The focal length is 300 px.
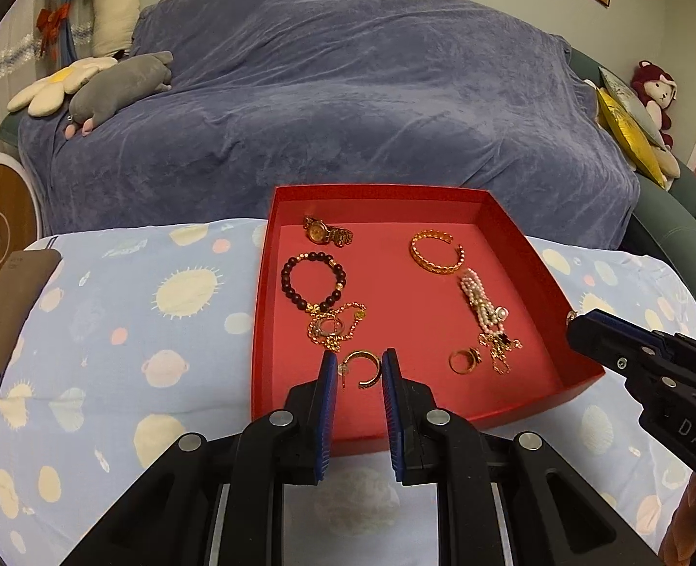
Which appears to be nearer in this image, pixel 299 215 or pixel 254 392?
pixel 254 392

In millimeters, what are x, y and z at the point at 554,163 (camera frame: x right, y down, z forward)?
(593, -350, 672)

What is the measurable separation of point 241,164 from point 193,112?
0.709ft

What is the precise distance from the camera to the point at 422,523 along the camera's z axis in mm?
137

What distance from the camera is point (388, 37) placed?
0.789 metres

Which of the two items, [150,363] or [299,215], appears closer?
[150,363]

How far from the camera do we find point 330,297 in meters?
0.248

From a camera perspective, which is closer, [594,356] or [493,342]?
[594,356]

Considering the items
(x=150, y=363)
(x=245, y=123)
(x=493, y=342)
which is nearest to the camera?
(x=150, y=363)

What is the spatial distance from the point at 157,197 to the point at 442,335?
786 millimetres

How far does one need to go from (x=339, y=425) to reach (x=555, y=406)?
6.65 inches

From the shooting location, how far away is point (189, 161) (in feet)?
2.080

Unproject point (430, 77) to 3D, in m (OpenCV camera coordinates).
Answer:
(0.273, -0.710, 0.833)

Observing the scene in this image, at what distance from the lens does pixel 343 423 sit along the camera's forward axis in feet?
0.601

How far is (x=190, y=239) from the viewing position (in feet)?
0.958

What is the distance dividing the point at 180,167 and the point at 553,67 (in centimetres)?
152.6

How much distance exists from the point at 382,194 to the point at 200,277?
0.199 m

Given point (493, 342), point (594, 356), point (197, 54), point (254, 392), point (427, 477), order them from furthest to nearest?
point (197, 54) > point (493, 342) > point (254, 392) > point (594, 356) > point (427, 477)

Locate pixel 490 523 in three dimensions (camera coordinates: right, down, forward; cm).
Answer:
(2.7, 4.7, 3.9)

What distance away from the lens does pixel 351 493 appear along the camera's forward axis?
5.94 inches

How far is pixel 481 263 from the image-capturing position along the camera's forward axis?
0.295 metres

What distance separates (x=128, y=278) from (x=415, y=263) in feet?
0.961

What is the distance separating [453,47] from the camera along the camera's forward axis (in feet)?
2.672
